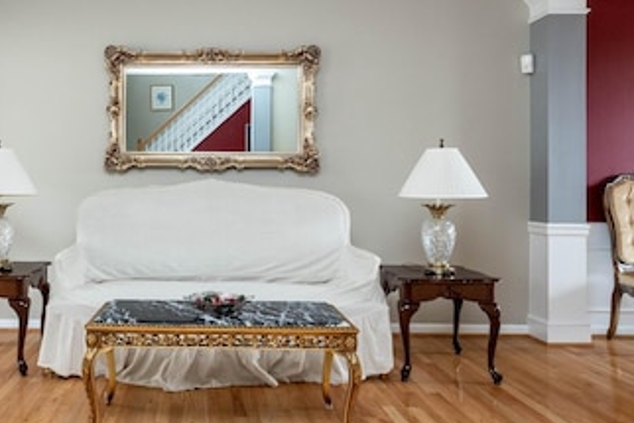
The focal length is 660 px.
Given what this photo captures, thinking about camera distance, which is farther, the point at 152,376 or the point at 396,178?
the point at 396,178

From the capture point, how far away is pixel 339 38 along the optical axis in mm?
4774

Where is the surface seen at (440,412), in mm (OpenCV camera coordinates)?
(565, 963, 3379)

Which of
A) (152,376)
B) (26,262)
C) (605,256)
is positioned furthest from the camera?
(605,256)

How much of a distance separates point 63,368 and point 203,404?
0.87 metres

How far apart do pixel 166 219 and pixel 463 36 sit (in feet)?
8.13

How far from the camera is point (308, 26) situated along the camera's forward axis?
15.5 ft

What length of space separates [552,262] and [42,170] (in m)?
3.57

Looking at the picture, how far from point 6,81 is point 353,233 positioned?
2699 mm

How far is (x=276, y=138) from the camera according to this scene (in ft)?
15.4

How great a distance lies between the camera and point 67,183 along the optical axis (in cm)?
449

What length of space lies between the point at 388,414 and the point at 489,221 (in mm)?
2110

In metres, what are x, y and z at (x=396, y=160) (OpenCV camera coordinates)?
(0.54, -0.37, 4.87)

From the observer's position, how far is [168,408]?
320cm

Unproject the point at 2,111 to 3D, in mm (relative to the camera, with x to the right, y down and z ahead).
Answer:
(-2228, -715, 4392)

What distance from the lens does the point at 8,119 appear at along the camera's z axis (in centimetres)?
440

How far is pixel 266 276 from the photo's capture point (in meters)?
4.25

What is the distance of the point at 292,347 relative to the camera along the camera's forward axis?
279 centimetres

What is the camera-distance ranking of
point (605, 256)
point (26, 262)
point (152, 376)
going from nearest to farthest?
point (152, 376), point (26, 262), point (605, 256)

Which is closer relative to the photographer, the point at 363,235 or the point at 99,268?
the point at 99,268

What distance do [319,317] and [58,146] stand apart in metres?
2.54

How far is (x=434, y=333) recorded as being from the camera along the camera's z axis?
4.96 meters
